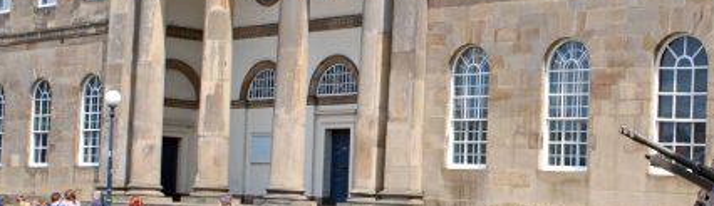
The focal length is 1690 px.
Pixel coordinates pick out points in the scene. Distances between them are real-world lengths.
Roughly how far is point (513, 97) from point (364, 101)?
3.70 meters

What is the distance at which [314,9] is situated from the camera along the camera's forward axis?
3963cm

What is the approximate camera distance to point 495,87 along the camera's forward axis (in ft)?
103

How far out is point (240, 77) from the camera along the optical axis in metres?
41.7

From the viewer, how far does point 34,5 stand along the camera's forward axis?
148 ft

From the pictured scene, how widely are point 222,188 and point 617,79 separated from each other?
36.6 feet

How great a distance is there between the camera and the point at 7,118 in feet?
150

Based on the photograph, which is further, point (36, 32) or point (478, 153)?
point (36, 32)

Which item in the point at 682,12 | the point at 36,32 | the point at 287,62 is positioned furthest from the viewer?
the point at 36,32

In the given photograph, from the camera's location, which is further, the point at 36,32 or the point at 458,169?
the point at 36,32

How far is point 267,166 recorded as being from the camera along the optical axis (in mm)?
40438

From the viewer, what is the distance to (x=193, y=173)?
1690 inches

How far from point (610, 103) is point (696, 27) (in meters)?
2.21

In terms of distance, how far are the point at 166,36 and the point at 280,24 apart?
6855 millimetres

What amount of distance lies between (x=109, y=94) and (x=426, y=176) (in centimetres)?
666

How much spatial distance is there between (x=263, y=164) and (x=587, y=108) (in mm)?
12375

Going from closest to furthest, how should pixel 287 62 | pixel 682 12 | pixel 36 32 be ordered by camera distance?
pixel 682 12 < pixel 287 62 < pixel 36 32

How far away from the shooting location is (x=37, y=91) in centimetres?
4513

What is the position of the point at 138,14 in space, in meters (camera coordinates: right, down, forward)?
(-5.16, -2.11, 40.43)

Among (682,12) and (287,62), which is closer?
(682,12)

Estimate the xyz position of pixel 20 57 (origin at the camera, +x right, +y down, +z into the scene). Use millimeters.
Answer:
(-8876, -1208, 45514)

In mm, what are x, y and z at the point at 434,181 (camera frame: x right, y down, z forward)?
(1497, 1512, 32469)

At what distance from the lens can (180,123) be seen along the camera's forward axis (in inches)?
1691
